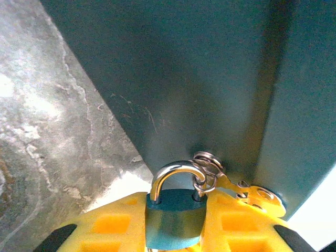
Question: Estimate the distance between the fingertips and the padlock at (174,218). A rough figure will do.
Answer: 2 centimeters.

